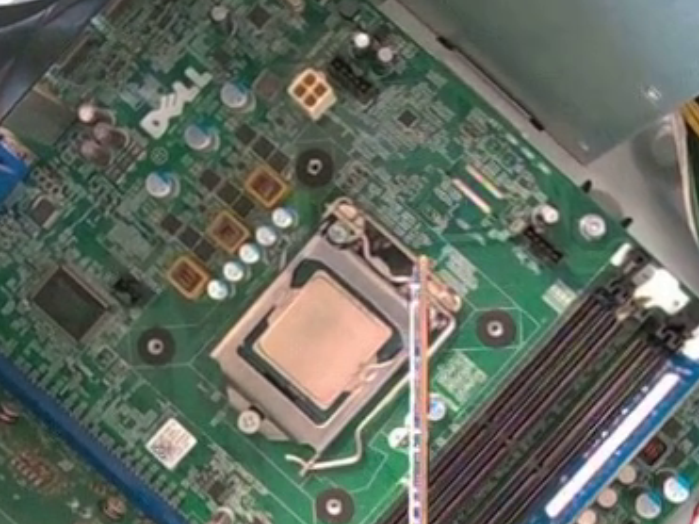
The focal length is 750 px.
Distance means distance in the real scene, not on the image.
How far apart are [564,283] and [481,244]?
28 millimetres

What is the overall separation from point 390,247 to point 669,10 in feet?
0.372

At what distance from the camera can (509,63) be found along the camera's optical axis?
21.8 cm

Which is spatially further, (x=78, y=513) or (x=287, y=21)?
(x=287, y=21)

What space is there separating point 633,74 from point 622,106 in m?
0.020

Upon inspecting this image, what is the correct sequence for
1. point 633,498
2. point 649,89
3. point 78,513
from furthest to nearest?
point 633,498 > point 78,513 > point 649,89

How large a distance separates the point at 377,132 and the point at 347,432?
0.093 meters

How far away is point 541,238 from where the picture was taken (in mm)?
222

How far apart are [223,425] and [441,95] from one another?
12.3cm

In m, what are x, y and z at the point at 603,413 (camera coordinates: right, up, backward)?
(0.076, -0.045, -0.219)

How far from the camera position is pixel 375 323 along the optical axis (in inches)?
8.92

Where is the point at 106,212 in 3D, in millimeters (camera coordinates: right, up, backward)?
(-76, 15, -238)

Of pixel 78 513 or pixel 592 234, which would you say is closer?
pixel 78 513

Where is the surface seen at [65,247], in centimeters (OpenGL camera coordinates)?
(-8.9, 0.4, -23.8)

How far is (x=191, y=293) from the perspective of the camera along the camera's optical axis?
22.9 centimetres

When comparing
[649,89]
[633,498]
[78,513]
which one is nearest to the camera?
[649,89]

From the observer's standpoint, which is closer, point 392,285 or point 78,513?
point 78,513

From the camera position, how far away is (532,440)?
8.76 inches

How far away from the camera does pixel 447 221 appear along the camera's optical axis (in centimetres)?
23.2

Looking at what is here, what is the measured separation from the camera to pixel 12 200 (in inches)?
9.43

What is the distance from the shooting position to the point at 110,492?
0.713ft

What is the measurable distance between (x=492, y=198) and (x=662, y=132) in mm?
61

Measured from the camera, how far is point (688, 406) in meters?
0.227
